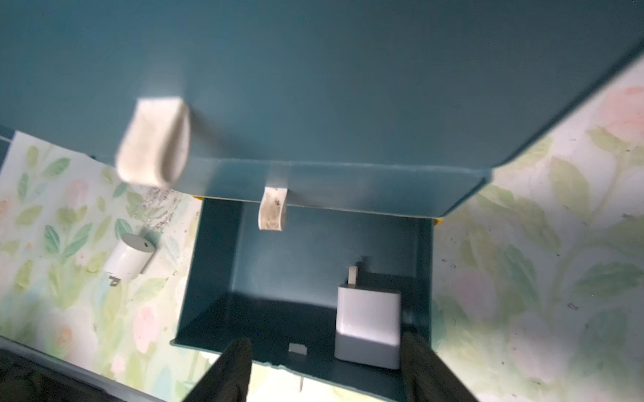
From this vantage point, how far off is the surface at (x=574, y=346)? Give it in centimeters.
18.2 centimeters.

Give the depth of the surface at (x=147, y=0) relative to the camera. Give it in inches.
1.5 inches.

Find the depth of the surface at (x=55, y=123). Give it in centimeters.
8.0 centimeters.

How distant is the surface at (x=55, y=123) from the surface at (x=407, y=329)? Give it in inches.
9.4 inches.

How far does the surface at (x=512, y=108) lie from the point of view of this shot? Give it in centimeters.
5.0 centimeters.

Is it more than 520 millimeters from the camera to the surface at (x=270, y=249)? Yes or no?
No.

